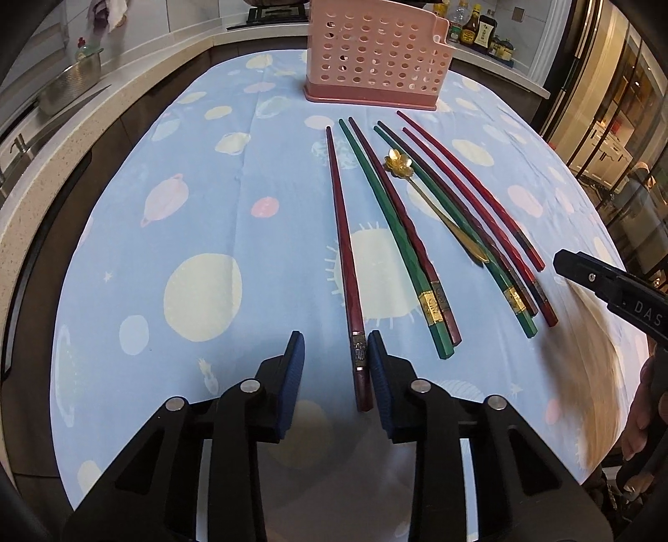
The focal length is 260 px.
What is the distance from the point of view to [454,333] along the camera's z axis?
0.430 ft

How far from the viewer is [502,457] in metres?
0.04

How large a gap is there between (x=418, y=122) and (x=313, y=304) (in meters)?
0.26

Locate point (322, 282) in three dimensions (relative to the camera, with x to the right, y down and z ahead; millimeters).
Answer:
(-7, 7, 143)

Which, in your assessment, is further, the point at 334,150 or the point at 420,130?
the point at 420,130

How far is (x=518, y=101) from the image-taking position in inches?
27.11

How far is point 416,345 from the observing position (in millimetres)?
129

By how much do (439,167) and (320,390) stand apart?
0.21 m

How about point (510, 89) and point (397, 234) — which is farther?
point (510, 89)

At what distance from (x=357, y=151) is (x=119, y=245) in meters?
0.21

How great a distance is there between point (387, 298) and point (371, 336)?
0.109ft

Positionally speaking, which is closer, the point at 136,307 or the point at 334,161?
the point at 136,307

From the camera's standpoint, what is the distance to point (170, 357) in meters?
0.11

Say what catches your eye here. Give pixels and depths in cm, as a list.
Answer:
- tabletop [125,233]: 14.8 cm
- small gold flower-bowled spoon [421,196]: 18.8 cm
- lone dark red wooden chopstick [340,233]: 16.0 cm

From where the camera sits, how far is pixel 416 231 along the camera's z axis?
166 mm

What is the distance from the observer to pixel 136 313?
0.12m

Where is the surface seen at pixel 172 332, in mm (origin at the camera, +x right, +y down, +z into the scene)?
(-89, 34, 118)

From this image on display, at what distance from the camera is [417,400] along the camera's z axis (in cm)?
7.0
